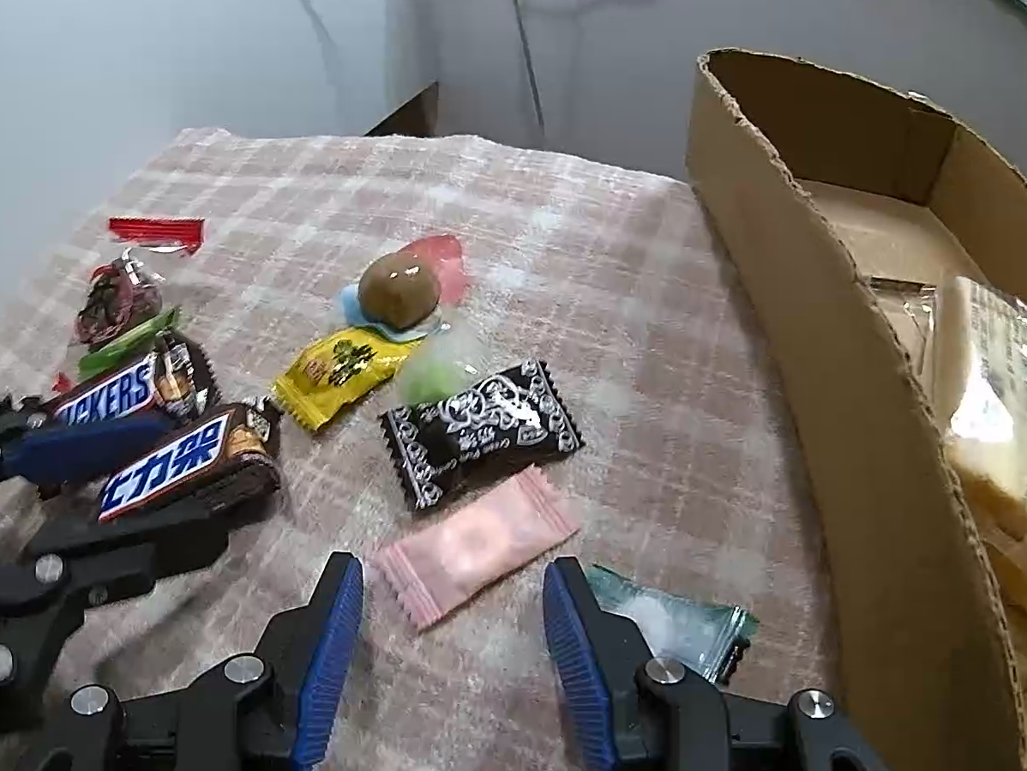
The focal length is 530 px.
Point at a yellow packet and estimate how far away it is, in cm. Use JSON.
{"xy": [337, 371], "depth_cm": 15.7}
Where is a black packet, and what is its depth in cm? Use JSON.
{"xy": [508, 422], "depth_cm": 13.9}
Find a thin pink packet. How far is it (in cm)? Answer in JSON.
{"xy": [441, 565], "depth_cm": 13.0}
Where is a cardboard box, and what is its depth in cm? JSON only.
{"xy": [827, 182], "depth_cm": 18.9}
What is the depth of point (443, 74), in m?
0.585
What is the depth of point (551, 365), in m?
0.157
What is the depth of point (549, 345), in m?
0.161
